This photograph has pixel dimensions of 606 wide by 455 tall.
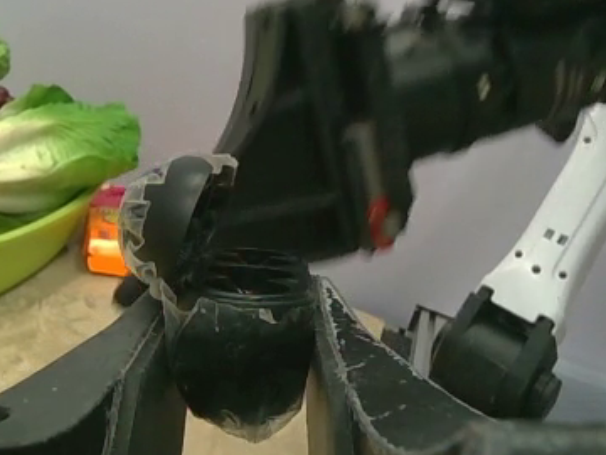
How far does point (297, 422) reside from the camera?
0.56 m

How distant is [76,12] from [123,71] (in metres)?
0.10

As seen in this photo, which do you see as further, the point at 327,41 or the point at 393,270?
the point at 393,270

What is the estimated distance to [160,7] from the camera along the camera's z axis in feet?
2.58

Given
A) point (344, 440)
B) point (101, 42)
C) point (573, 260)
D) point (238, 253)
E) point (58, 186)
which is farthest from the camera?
point (101, 42)

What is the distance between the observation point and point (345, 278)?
83.9cm

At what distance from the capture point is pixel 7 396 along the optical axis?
0.264 feet

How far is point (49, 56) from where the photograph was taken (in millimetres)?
840

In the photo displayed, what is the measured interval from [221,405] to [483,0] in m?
0.20

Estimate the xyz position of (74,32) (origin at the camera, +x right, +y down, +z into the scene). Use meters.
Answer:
(-0.295, -0.251, 0.823)

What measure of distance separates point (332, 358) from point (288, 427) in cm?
47.4

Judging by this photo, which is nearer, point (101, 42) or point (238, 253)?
point (238, 253)

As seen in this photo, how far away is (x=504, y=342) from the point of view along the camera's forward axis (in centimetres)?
47.1

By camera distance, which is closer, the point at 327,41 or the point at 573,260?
the point at 327,41

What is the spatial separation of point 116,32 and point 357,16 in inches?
26.02

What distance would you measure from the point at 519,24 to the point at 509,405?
0.949 feet

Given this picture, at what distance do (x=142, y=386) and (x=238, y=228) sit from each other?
16.2 cm

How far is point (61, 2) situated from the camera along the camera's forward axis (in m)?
0.82

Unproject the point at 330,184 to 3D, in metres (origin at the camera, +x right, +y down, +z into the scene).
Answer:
(0.010, -0.016, 0.243)

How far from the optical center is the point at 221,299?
0.11 meters

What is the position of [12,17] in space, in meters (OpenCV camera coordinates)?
(-0.385, -0.277, 0.839)

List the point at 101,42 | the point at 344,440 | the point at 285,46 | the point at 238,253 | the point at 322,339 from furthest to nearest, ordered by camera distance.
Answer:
1. the point at 101,42
2. the point at 285,46
3. the point at 238,253
4. the point at 322,339
5. the point at 344,440

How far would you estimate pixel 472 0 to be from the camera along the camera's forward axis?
255 mm
